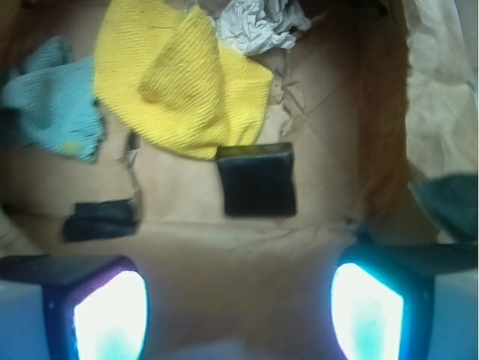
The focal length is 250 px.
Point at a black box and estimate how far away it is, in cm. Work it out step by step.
Position in the image: (257, 180)
Edges: (221, 182), (293, 179)
Size in pixels = sqrt((293 - 221)^2 + (182 - 179)^2) = 72 px
Physical size ≈ 4.2 cm
Distance from the camera = focal length * physical size / size in pixels = 250 * 4.2 / 72 = 14.6 cm
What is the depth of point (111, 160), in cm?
16.5
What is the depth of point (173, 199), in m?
0.17
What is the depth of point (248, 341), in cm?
17.2
